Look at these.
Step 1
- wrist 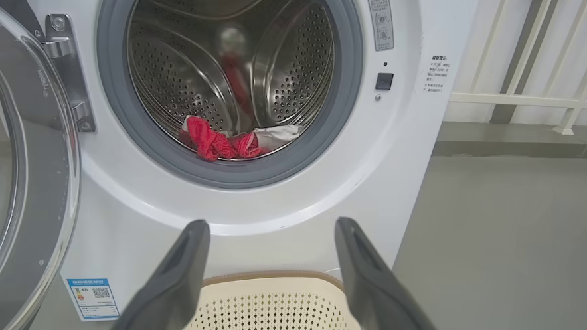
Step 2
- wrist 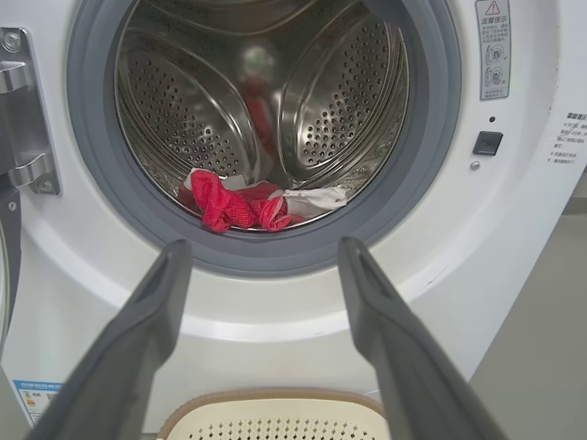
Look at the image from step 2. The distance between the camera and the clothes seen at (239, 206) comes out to 17.7 in.
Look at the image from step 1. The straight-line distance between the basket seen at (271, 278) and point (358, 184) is 9.0 in.
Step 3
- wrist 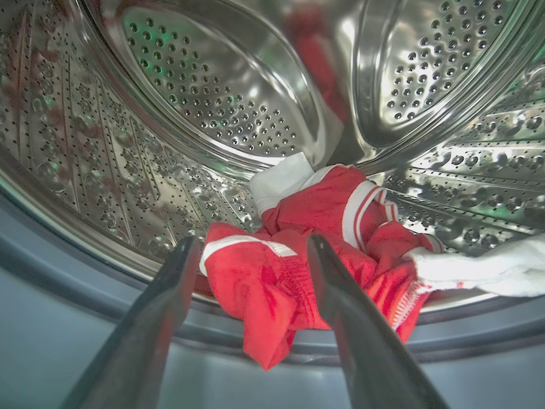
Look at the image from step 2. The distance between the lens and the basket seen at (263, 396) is 18.8 in.
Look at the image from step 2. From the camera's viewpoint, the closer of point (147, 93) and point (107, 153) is point (107, 153).
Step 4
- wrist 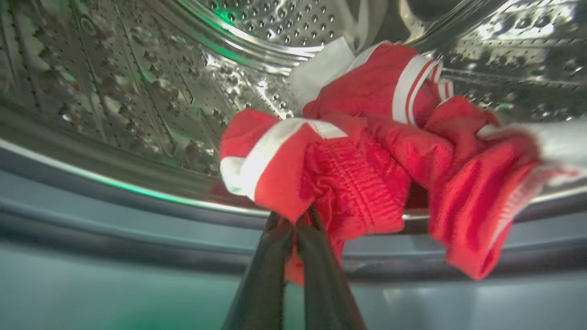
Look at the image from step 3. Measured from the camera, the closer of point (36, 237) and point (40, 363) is point (40, 363).
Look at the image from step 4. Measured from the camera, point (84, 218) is 4.2 in away.
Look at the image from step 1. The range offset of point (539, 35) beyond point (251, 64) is 26.8 in.
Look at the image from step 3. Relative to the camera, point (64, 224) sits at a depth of 6.5 in.
